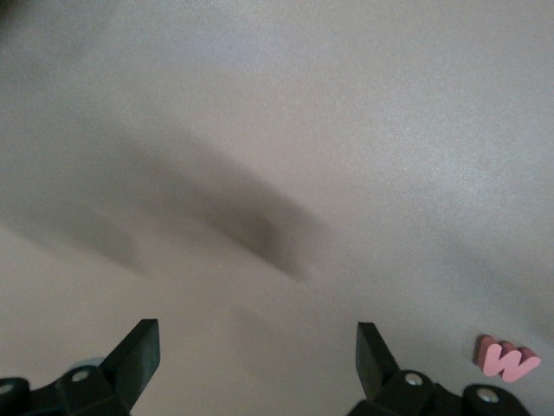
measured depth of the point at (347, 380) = 22.8 cm
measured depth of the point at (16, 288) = 20.9 cm
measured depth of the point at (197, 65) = 16.4 cm
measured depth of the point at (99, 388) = 9.9 cm
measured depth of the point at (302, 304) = 20.8 cm
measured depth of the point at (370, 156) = 17.6 cm
